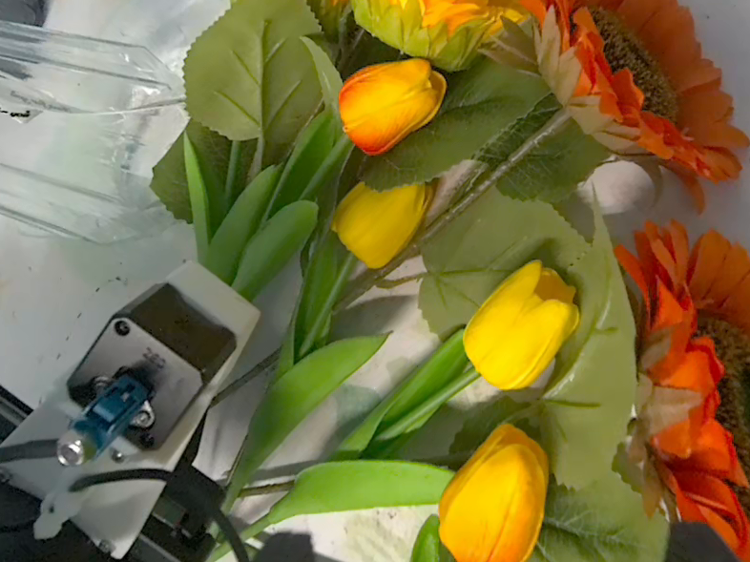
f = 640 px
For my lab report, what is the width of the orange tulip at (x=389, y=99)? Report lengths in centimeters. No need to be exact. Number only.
3
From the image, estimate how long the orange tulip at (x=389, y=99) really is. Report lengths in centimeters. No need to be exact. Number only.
4
